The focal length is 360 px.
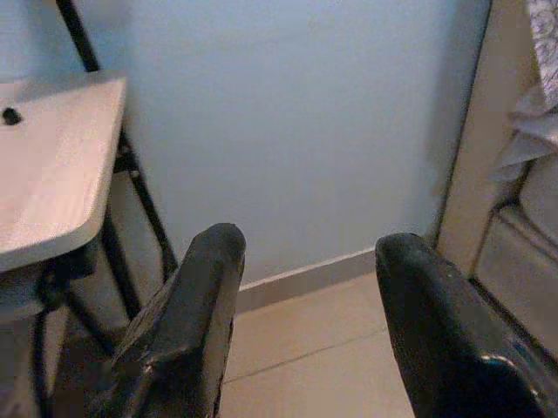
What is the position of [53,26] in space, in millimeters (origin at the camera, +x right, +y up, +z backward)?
(-323, 262, -502)

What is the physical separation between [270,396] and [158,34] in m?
0.777

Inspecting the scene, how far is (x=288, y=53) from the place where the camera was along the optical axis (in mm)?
625

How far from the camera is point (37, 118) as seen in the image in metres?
0.426

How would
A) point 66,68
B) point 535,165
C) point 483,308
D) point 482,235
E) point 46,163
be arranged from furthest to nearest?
point 482,235 → point 535,165 → point 66,68 → point 46,163 → point 483,308

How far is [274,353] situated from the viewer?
0.907m

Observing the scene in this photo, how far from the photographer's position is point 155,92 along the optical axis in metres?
0.595

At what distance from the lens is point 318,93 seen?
0.687 metres

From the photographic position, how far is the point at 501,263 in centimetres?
83.5

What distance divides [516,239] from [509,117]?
293 mm

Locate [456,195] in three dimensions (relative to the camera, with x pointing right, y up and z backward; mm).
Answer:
(438, 38, -885)

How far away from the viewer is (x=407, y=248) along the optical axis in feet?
0.281

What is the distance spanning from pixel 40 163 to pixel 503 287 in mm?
953

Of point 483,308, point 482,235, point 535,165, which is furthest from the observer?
point 482,235

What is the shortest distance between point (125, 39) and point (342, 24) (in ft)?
1.186

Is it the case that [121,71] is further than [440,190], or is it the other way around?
[440,190]

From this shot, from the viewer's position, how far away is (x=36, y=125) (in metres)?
0.409

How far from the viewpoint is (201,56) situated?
1.925ft

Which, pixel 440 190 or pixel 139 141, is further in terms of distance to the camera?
pixel 440 190

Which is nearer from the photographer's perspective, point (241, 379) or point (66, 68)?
point (66, 68)

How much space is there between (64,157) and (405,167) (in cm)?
72.8

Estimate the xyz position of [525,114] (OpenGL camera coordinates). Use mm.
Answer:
(425, 168, -613)

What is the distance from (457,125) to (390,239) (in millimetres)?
853
